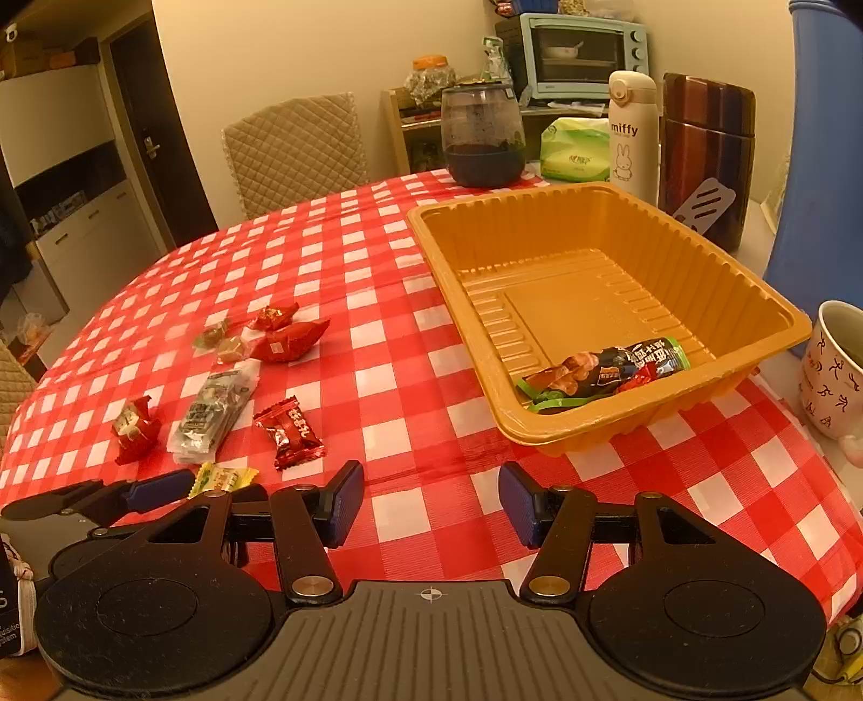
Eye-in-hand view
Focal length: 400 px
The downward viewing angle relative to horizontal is 39 deg.
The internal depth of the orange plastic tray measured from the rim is 0.063 m.
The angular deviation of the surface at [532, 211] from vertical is 19 deg.
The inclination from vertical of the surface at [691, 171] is 0 deg.
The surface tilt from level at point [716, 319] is 75 deg.
